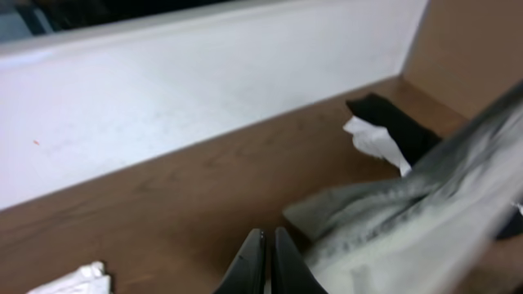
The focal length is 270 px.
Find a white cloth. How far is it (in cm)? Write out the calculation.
Location: (373, 141)
Opposite edges: (346, 123), (403, 157)
Size in pixels = √((403 − 346)² + (157 − 123)²) = 66 px
True size ≈ 21.5 cm
Depth = focal length × true size ÷ size in pixels = 270 × 21.5 ÷ 66 = 88.0 cm
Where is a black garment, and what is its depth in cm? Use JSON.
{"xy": [373, 109], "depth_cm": 94.7}
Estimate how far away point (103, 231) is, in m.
0.648
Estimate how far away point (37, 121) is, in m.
0.598
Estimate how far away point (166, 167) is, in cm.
79.0
